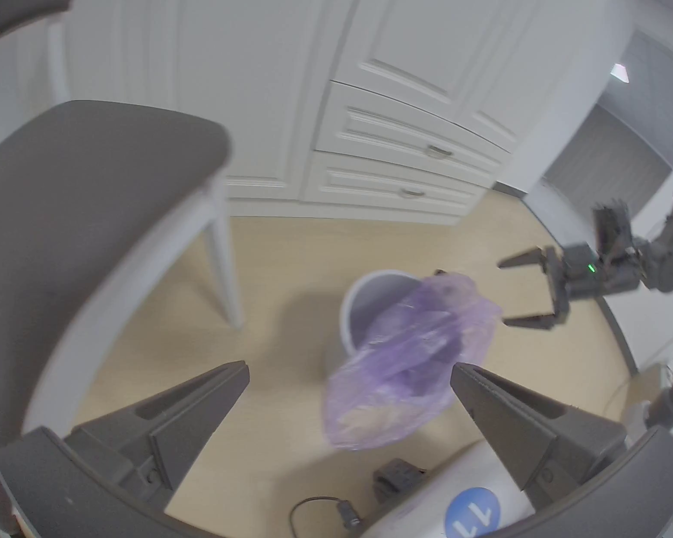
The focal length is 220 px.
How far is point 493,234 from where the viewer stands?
113.1cm

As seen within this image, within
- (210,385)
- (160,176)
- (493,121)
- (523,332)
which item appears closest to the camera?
(210,385)

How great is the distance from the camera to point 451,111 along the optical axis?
1.661ft

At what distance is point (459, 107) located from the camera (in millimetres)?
497

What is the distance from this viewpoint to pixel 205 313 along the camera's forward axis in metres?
0.489

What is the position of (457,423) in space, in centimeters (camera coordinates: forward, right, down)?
(47.8, 31.5, 41.4)

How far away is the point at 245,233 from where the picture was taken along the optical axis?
65.6cm

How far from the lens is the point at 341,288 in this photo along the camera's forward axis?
640 mm

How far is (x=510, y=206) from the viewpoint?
1.564 m

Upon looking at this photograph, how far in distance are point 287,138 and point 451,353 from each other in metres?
0.581

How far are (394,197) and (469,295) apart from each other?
49.1 cm

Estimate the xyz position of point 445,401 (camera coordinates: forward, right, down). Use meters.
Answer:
(0.246, 0.138, 0.173)

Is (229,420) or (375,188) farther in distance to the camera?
(375,188)

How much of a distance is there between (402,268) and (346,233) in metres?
0.232

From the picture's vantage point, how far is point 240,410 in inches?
15.60

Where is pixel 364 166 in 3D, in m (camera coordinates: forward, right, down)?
(0.627, 0.084, -0.306)

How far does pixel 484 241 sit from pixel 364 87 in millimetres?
991

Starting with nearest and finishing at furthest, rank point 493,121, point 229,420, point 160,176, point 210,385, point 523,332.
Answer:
point 210,385
point 160,176
point 229,420
point 493,121
point 523,332

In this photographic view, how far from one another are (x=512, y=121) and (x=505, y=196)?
148.2cm

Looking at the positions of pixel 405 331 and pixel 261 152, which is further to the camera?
pixel 261 152

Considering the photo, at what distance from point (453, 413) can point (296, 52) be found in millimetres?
931

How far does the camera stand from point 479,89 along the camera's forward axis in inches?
17.83

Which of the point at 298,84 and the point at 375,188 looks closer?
the point at 298,84
